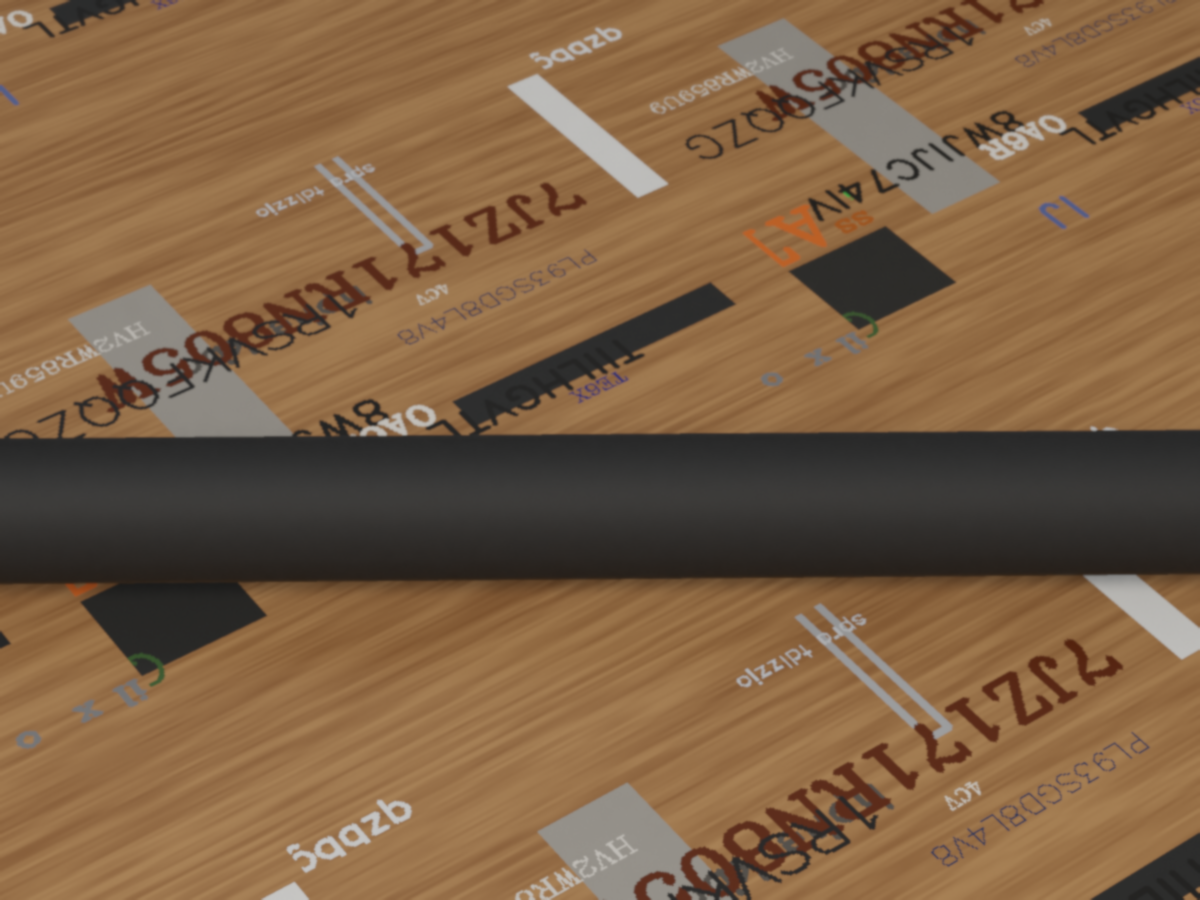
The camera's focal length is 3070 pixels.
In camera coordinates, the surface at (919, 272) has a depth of 59.4 cm.
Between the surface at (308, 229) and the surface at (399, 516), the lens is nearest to the surface at (399, 516).
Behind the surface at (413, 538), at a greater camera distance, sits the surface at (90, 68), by 12.7 cm.
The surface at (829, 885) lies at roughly 48.2 cm from the camera.
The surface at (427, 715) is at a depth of 50.8 cm.
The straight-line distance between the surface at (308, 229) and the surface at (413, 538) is 10.9 cm.
